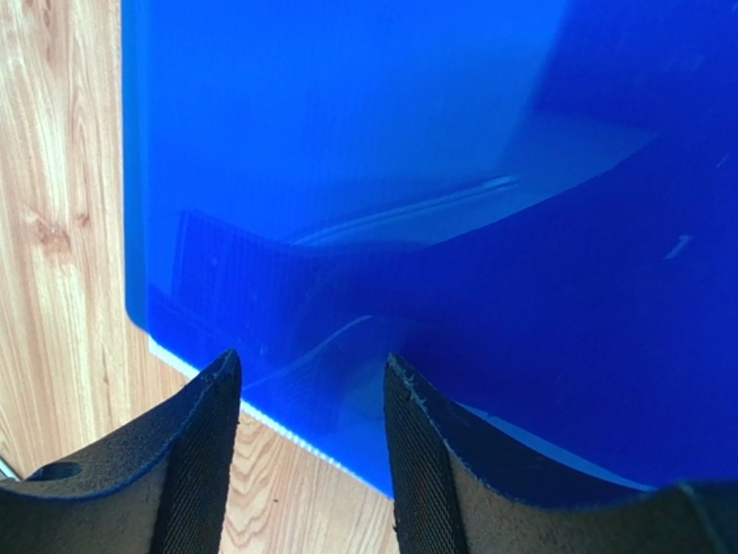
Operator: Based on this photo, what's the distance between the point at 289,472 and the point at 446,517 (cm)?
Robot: 13.0 cm
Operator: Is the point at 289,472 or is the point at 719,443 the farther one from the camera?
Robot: The point at 289,472
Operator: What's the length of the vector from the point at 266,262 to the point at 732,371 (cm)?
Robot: 11.6 cm
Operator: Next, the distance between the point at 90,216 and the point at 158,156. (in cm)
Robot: 5.4 cm
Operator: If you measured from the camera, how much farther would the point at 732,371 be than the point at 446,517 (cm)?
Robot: 3.6 cm
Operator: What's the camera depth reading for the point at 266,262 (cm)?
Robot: 16.7 cm
